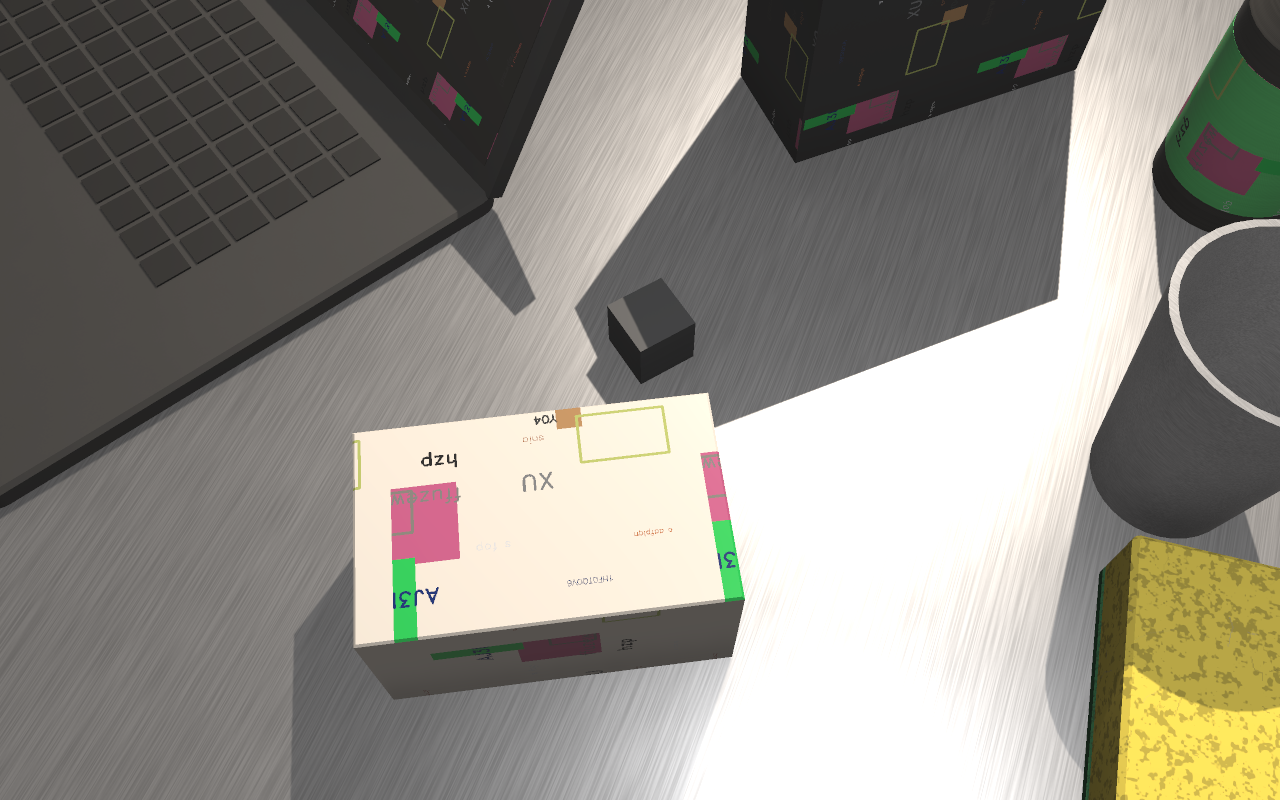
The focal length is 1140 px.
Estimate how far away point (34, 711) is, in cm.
40.5
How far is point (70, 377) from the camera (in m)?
0.46
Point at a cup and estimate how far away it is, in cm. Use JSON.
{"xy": [1179, 413], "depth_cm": 36.4}
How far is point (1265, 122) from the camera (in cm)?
44.7
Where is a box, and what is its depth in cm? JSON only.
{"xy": [542, 546], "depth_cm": 36.5}
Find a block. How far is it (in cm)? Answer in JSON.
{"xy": [651, 330], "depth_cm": 45.1}
